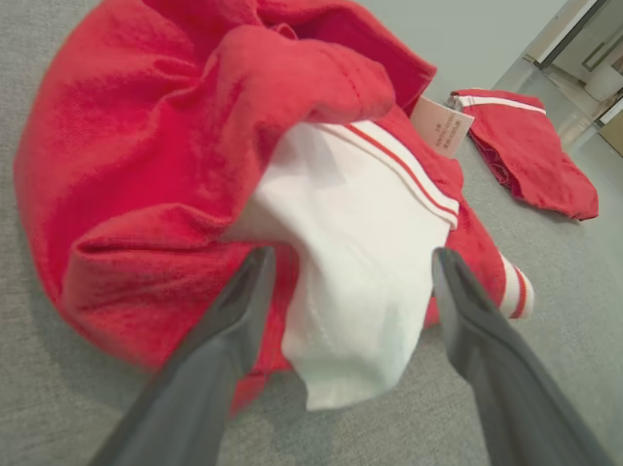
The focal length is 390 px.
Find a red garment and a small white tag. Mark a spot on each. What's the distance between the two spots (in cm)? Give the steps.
Red garment: at (513, 133), depth ≈ 41.5 cm
Small white tag: at (442, 125), depth ≈ 20.9 cm
Difference in the image plane ≈ 14.0 cm
Depth difference = 41.5 − 20.9 = 20.6 cm
Total distance = √(difference in the image plane² + depth difference²) = √(14.0² + 20.6²) = 24.9 cm
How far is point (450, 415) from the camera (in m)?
0.180
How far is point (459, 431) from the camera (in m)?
0.178
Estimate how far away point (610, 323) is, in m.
0.335
